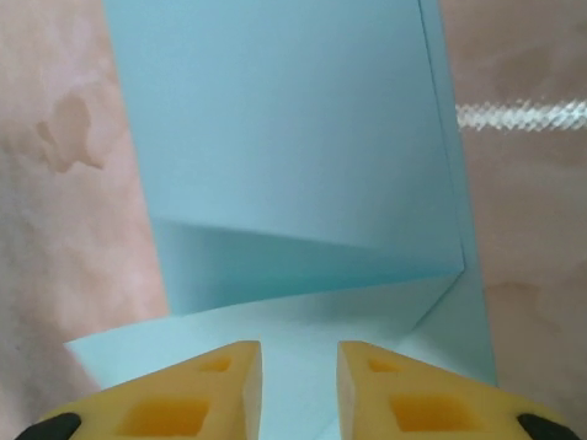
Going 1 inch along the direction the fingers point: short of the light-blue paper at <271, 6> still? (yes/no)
Yes.
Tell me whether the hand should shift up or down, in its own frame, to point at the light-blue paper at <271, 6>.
Up.
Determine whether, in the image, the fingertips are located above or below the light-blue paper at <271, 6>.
Below.
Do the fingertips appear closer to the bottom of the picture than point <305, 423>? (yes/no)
No.
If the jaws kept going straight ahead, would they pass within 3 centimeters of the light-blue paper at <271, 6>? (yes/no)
No.
